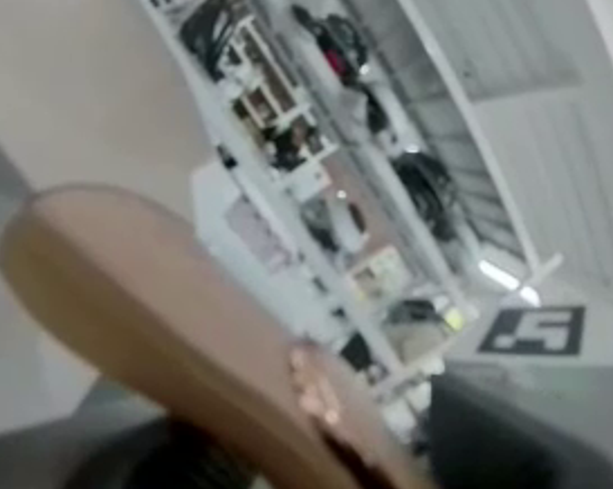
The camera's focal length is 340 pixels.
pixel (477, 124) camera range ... 1.18 metres
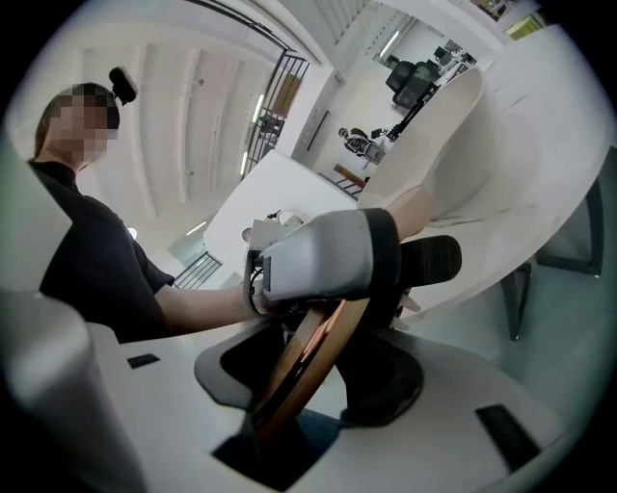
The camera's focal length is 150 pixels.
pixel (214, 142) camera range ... 4.29 metres
